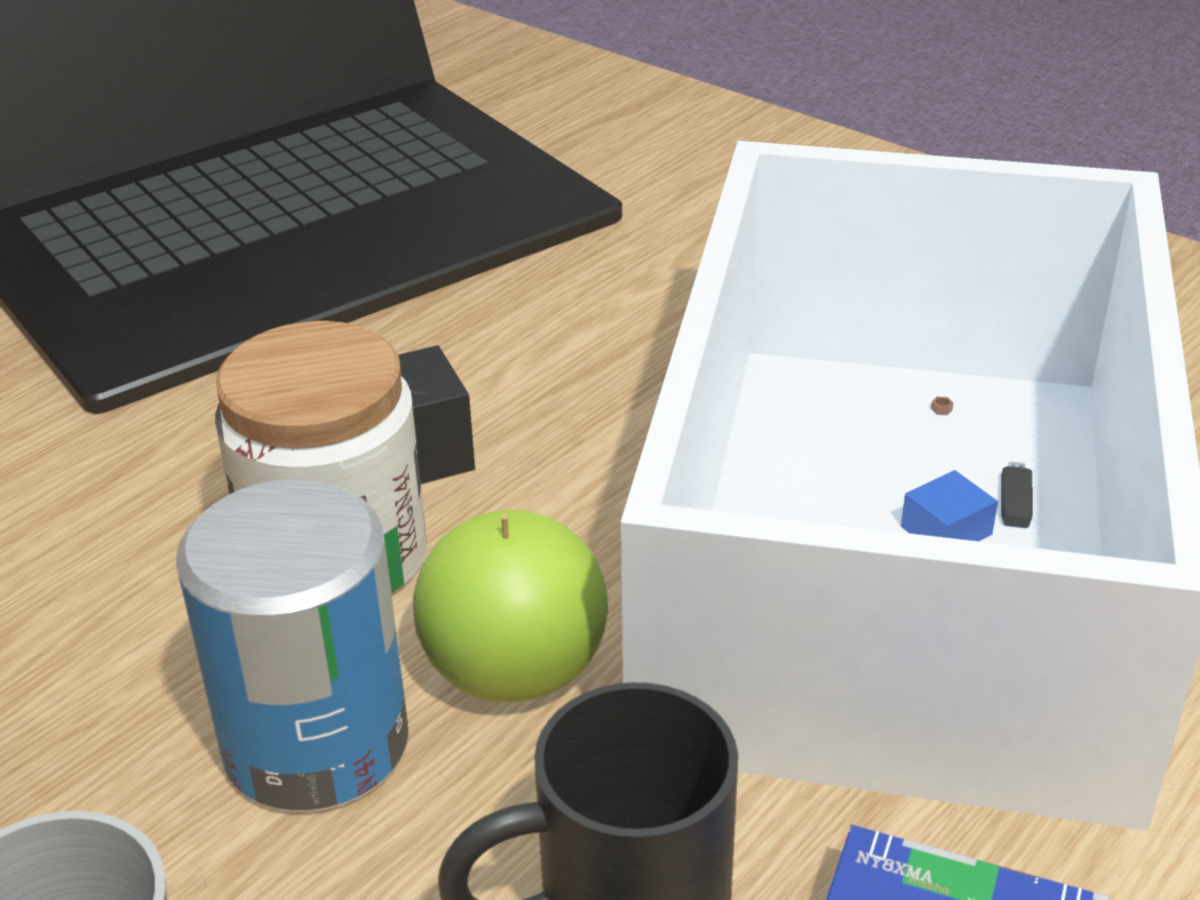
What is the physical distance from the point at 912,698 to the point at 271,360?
296 millimetres

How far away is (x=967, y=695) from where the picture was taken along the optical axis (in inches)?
22.91

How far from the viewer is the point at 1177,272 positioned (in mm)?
923

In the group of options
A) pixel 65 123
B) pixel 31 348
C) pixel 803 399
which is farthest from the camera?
pixel 65 123

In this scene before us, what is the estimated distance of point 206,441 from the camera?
810 millimetres

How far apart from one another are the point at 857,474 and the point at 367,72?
504mm

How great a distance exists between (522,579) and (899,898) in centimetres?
18.2

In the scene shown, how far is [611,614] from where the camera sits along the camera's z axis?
0.704 metres

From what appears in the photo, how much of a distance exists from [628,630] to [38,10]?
24.20 inches

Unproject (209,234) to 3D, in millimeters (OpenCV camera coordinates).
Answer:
(-230, -127, 952)

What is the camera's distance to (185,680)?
67.6 centimetres

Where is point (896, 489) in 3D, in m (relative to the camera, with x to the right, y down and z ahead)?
(0.140, 0.019, 0.765)

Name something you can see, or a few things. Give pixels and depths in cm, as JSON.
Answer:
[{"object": "laptop", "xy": [243, 180], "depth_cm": 100.5}, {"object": "jar", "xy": [326, 424], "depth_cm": 64.6}]

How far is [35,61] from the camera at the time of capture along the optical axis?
981mm

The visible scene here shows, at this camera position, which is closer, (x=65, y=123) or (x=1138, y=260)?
(x=1138, y=260)

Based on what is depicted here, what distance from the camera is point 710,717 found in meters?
0.542

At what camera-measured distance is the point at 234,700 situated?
584 mm

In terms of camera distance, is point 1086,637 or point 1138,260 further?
point 1138,260
